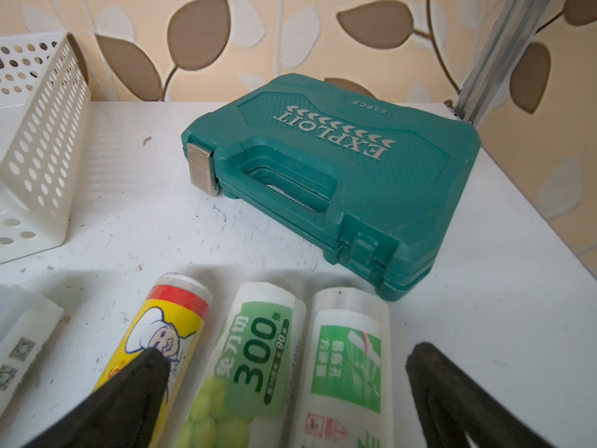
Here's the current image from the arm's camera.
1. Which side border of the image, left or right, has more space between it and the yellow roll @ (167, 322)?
right
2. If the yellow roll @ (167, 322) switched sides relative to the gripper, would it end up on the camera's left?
no
